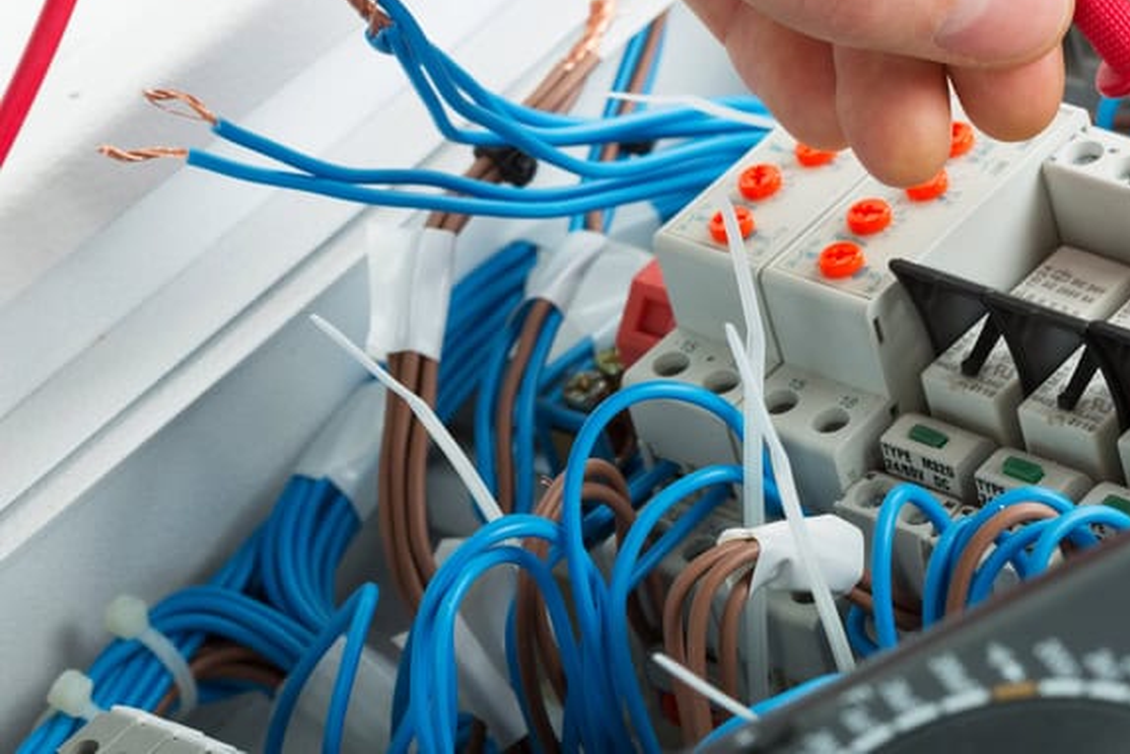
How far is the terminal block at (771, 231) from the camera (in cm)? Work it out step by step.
Edges: (834, 153), (676, 330)
Real size ~ 3.2 cm
Size in the image = sqrt((834 - 676)**2 + (330 - 153)**2) = 237 px
Focal length ~ 5040 px
Depth = focal length * real size / size in the image = 5040 * 3.2 / 237 = 68.1 cm
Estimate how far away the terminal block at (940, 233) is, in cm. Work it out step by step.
Edges: (1069, 106), (823, 379)
Real size ~ 4.9 cm
Size in the image = sqrt((1069 - 823)**2 + (379 - 106)**2) = 367 px
Depth = focal length * real size / size in the image = 5040 * 4.9 / 367 = 67.3 cm
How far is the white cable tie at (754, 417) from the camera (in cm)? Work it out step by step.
Edges: (736, 208), (767, 696)
Real size ~ 6.3 cm
Size in the image = sqrt((767 - 736)**2 + (696 - 208)**2) = 489 px
Depth = focal length * real size / size in the image = 5040 * 6.3 / 489 = 64.9 cm
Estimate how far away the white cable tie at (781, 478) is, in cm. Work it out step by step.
Edges: (734, 327), (834, 665)
Real size ~ 4.4 cm
Size in the image = sqrt((834 - 734)**2 + (665 - 327)**2) = 352 px
Depth = focal length * real size / size in the image = 5040 * 4.4 / 352 = 63.0 cm
